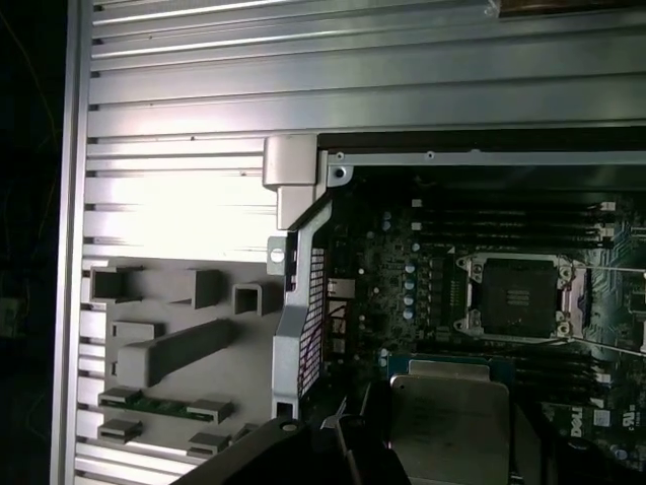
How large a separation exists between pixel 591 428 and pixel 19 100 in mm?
1887

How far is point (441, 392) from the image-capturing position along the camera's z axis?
0.385ft

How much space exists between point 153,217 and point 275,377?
291mm

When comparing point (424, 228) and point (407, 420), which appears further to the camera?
point (424, 228)

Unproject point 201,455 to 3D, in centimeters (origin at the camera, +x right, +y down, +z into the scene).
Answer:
(-12.1, 21.2, 39.3)

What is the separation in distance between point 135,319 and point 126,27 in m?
0.34

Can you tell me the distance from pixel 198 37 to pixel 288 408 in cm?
40.1

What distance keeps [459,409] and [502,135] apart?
0.15 metres

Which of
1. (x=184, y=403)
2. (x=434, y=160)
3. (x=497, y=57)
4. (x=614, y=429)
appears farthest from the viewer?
(x=184, y=403)

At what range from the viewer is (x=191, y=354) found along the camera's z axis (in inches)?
13.60

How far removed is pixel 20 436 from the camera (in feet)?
4.73

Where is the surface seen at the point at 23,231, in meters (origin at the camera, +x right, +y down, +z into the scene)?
(-1.102, -0.039, 1.458)

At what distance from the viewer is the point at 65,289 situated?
0.47 meters

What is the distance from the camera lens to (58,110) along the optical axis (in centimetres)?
142.4

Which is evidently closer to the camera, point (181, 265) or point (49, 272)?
point (181, 265)

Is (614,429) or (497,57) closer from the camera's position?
(614,429)

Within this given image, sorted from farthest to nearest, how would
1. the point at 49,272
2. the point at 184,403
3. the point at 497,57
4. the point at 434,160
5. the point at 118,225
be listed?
the point at 49,272 → the point at 118,225 → the point at 184,403 → the point at 497,57 → the point at 434,160

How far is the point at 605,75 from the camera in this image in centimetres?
34.7

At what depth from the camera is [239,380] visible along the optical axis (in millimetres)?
410

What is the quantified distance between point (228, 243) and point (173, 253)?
6.8 centimetres

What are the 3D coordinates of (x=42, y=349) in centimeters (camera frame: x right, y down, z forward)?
(-101.5, 38.7, 142.2)

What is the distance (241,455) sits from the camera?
77mm

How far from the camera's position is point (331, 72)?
40.3 cm
